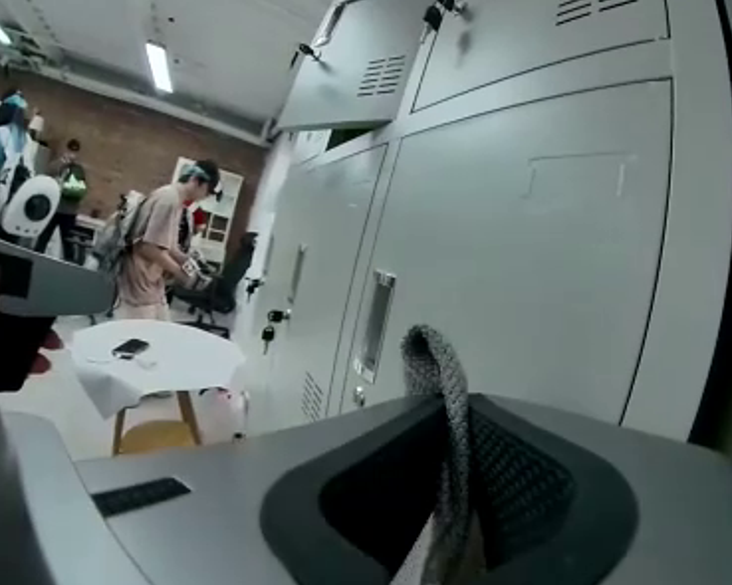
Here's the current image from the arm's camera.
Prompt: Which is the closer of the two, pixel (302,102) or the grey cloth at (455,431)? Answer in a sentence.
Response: The nearer one is the grey cloth at (455,431).

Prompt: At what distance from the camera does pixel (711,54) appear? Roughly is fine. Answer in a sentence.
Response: Its depth is about 5cm.

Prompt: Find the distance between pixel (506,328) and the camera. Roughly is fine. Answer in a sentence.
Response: The camera is 17cm from pixel (506,328).

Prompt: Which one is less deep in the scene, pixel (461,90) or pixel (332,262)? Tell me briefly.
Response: pixel (461,90)

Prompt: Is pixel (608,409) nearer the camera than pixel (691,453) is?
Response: nope

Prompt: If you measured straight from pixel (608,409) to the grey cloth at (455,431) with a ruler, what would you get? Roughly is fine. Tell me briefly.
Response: Roughly 8cm in a straight line.

